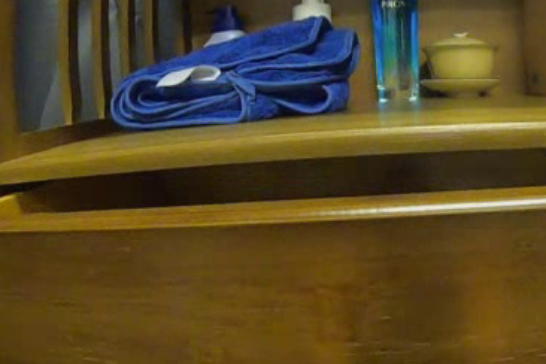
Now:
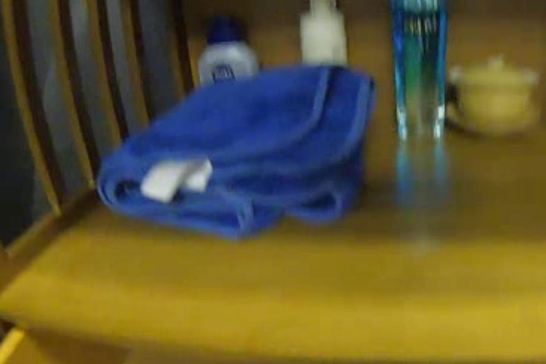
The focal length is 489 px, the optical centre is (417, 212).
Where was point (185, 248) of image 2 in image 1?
[188, 130]
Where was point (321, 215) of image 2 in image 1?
[313, 107]
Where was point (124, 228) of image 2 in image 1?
[131, 132]
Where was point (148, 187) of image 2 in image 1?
[163, 82]
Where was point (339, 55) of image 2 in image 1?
hidden
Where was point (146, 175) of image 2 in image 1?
[162, 77]
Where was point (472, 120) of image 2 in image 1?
[443, 79]
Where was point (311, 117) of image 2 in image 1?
[307, 40]
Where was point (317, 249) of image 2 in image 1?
[309, 120]
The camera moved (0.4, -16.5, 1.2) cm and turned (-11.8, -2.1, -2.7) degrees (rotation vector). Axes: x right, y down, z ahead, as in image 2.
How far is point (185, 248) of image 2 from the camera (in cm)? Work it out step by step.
Same point in image 1: (188, 130)
Lens distortion: too large to triangulate
Estimated depth ≈ 29.0 cm
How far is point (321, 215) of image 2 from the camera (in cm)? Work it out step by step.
Same point in image 1: (313, 107)
Lens distortion: too large to triangulate
Estimated depth ≈ 31.6 cm
